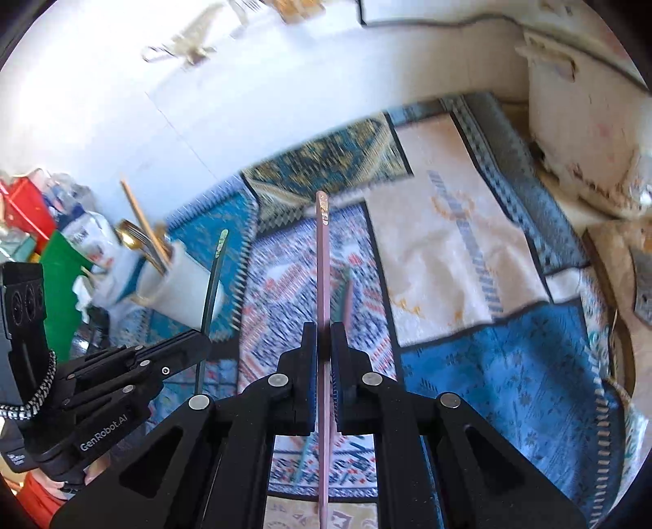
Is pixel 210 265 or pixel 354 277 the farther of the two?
pixel 210 265

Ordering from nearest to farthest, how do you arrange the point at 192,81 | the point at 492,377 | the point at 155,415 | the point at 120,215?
the point at 492,377 < the point at 192,81 < the point at 155,415 < the point at 120,215

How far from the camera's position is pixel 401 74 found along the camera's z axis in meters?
0.253

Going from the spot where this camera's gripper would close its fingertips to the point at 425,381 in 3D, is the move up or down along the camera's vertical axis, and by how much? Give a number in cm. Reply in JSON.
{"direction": "down", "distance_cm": 5.8}

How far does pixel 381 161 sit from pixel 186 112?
301mm

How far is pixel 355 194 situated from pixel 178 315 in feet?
0.941

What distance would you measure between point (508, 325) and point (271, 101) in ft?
1.257

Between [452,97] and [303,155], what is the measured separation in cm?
24.9

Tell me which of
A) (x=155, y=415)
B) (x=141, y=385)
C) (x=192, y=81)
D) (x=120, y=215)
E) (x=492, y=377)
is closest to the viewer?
(x=141, y=385)

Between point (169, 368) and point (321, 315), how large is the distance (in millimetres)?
100

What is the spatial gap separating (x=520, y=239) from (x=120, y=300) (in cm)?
62.3

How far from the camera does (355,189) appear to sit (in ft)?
1.103

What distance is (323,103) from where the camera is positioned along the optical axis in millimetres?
296

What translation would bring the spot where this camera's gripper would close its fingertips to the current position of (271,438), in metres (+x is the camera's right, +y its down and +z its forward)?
(-0.015, 0.013, -0.069)

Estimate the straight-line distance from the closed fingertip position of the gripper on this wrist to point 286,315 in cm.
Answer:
15.1

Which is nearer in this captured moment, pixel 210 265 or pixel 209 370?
pixel 209 370

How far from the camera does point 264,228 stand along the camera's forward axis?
0.370m

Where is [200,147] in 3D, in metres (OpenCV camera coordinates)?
(-0.189, -0.194, 0.334)

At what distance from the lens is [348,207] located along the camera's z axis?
322mm

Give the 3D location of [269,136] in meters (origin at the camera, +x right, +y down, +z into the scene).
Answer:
(-0.074, -0.198, 0.335)

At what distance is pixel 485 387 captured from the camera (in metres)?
0.154

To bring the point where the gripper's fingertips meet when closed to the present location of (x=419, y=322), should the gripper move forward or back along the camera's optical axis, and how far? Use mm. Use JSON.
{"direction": "forward", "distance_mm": 81}

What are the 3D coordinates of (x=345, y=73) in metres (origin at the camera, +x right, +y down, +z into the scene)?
(0.035, -0.259, 0.258)

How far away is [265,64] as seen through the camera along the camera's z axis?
241 millimetres

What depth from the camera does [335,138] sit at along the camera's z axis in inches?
12.98

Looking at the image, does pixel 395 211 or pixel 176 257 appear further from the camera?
pixel 395 211

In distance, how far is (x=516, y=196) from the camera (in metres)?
0.229
